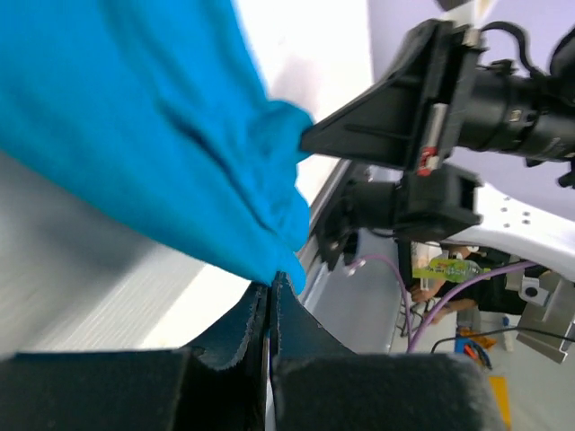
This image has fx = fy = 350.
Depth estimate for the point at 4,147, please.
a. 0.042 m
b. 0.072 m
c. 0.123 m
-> c. 0.123 m
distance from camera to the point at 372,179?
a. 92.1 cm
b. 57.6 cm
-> b. 57.6 cm
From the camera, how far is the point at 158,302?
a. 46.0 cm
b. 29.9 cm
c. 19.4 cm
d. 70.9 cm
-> c. 19.4 cm
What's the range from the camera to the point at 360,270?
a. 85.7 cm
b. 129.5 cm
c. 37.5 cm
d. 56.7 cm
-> d. 56.7 cm
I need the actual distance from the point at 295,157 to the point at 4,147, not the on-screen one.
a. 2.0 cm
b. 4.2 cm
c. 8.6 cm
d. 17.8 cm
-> d. 17.8 cm
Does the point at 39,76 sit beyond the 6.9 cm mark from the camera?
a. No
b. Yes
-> b. Yes
